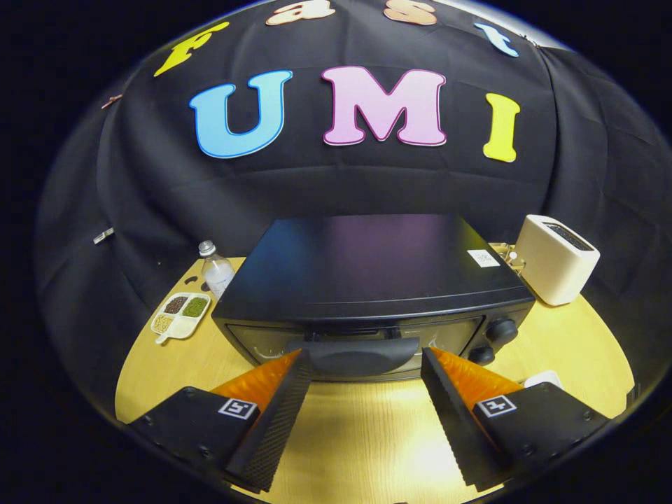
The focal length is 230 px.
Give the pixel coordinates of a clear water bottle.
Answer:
[215, 269]

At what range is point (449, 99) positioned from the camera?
1.523ft

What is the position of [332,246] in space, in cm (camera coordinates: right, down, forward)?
(-0.4, -0.8, 27.6)

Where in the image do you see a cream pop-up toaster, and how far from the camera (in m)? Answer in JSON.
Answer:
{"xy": [554, 259], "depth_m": 0.318}

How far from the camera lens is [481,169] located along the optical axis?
584 mm

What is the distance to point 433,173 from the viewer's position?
0.604 m

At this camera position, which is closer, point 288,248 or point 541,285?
point 288,248

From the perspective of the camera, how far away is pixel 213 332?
0.397m

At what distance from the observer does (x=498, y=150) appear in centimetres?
53.9

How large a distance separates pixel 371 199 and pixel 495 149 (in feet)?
1.550

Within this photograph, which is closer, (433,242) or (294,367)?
(294,367)

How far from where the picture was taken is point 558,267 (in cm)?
30.4

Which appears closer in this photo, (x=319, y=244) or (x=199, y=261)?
(x=319, y=244)

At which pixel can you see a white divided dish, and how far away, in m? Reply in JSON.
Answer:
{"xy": [180, 315], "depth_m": 0.434}

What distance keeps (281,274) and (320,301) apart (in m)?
0.064

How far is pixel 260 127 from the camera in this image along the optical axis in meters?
0.532

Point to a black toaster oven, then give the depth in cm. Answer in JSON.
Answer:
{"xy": [369, 276], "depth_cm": 21.8}

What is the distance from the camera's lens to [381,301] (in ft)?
0.617

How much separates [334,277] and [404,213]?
1.738 ft

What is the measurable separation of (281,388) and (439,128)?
0.724 metres

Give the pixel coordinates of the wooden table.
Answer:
(365, 441)

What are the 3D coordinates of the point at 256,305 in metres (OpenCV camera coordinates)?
(-0.074, 0.055, 0.197)
